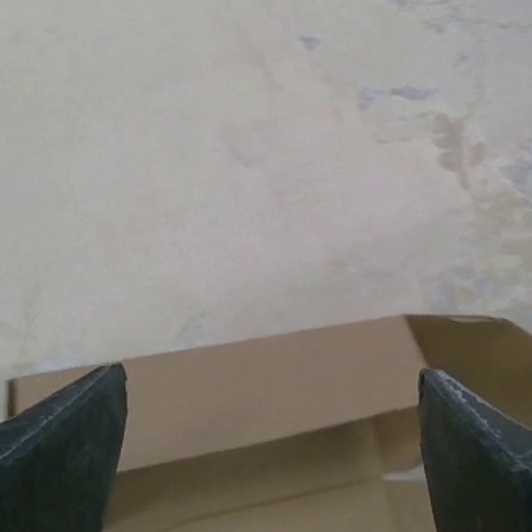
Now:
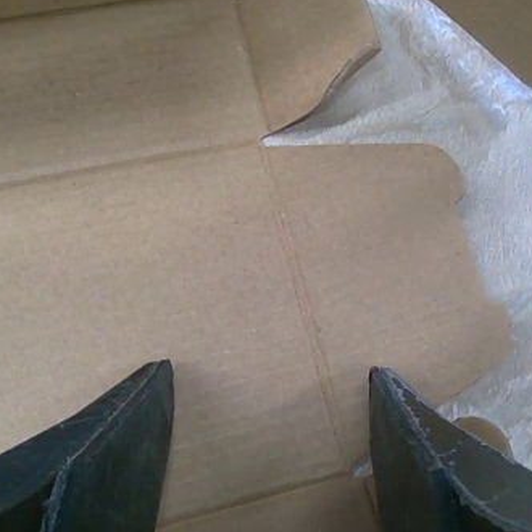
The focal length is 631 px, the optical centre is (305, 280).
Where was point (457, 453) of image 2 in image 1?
on the gripper
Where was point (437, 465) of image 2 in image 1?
on the gripper
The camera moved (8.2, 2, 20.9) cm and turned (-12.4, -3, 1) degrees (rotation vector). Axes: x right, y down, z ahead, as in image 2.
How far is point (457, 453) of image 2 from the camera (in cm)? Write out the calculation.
In image 1: it moves with the camera, so can't triangulate
Depth by eye ≈ 9.3 cm
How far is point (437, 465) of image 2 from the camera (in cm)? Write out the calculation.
In image 1: it moves with the camera, so can't triangulate
Depth by eye ≈ 8.8 cm
